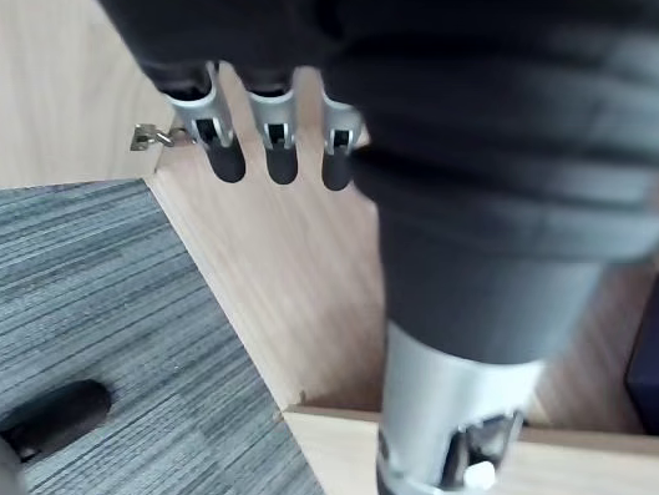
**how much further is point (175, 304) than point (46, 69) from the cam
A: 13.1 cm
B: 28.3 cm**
B: 28.3 cm

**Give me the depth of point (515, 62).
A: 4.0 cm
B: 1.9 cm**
A: 4.0 cm

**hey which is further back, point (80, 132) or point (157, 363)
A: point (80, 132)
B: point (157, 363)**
B: point (157, 363)

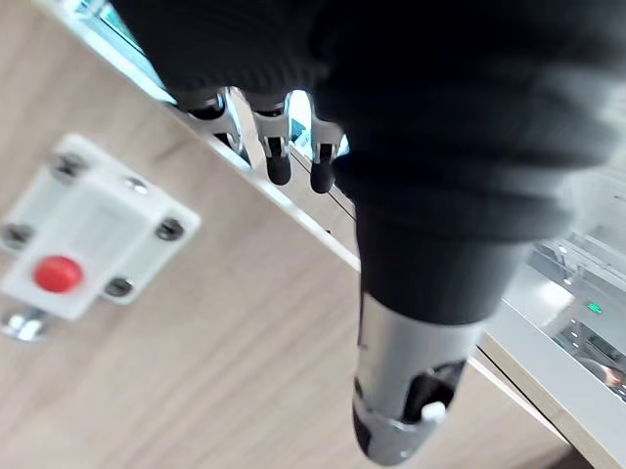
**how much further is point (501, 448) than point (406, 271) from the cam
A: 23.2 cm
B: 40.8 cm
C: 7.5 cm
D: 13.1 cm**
C: 7.5 cm

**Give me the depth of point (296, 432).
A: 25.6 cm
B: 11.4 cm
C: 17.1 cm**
B: 11.4 cm

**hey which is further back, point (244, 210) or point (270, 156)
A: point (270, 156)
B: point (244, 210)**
A: point (270, 156)

